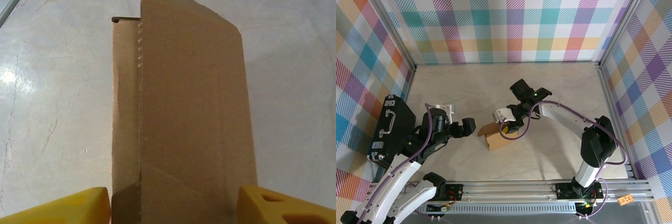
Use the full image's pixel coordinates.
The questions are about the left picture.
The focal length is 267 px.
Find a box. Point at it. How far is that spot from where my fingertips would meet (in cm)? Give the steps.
Where the fingertips would meet: pixel (173, 202), depth ≈ 9.3 cm
Box: pixel (186, 101), depth ≈ 9.8 cm
Forward = object depth − fingertip depth = 9.8 − 9.3 = 0.5 cm
Right of the fingertips ≈ 0.5 cm
Down from the fingertips ≈ -3.5 cm
Total distance = √(forward² + right² + down²) = √(0.5² + 0.5² + (-3.5)²) = 3.6 cm
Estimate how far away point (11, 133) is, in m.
0.23
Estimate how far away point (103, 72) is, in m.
0.26
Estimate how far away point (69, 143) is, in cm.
24.1
